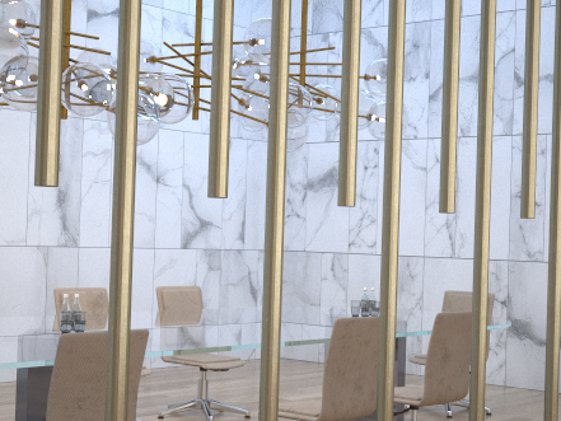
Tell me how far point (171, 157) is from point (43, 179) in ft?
35.5

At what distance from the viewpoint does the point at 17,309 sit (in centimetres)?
1039

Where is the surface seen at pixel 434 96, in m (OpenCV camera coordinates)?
(1.62, -1.20, 11.89)

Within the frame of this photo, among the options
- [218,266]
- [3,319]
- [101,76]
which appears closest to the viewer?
[101,76]

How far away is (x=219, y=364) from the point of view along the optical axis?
8602 mm

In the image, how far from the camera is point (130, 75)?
45.7 inches

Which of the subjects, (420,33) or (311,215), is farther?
(311,215)

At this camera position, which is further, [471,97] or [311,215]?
[311,215]

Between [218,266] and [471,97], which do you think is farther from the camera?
[218,266]

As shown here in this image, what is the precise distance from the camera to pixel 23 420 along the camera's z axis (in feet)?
20.2

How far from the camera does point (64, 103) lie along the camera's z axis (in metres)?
5.77

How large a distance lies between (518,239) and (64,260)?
14.6 ft

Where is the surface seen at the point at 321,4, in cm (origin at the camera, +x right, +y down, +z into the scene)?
(47, -236, 1294)

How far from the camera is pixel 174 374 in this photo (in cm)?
1127

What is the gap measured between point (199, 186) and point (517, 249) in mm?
3430

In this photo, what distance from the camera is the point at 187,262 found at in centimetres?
1206

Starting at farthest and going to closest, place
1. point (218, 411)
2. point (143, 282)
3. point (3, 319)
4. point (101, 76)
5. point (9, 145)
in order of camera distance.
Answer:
point (143, 282)
point (9, 145)
point (218, 411)
point (3, 319)
point (101, 76)

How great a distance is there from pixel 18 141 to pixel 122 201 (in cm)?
952

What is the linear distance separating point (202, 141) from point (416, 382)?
3.43m

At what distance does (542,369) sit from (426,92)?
313cm

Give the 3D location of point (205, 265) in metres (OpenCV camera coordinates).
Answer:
(-0.82, 0.60, 12.26)

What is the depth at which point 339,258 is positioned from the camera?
497 inches

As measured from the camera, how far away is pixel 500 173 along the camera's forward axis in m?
11.4
